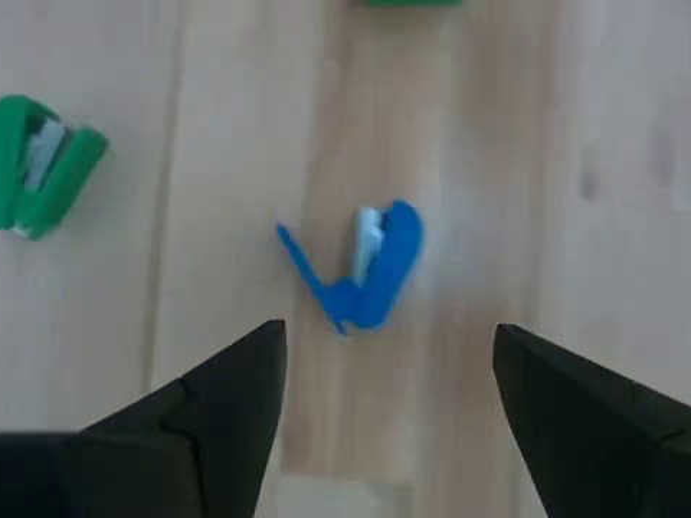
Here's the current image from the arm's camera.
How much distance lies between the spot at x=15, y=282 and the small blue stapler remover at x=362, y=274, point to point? Looks like 11.1 centimetres.
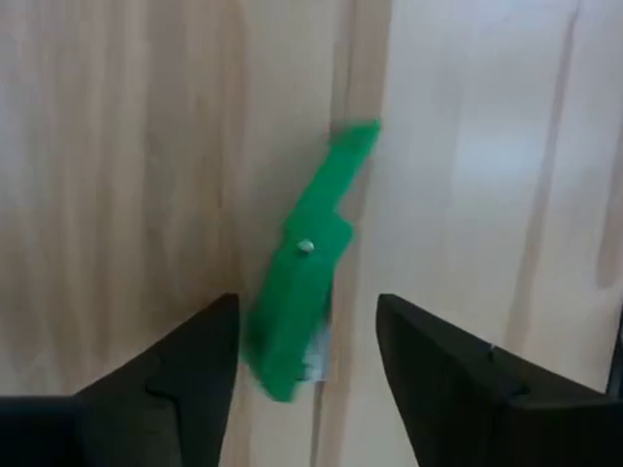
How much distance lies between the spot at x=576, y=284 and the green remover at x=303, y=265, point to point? Looks like 12.6 centimetres.
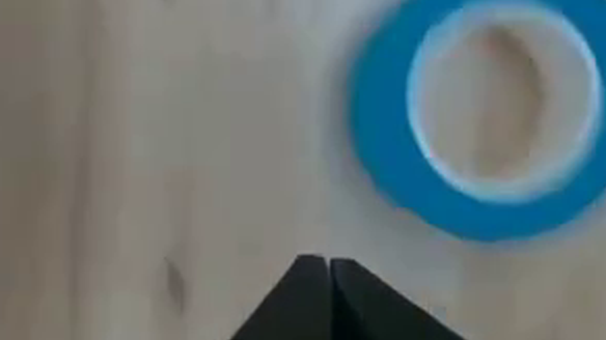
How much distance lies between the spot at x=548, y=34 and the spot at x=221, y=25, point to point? Looks like 8.2 centimetres.
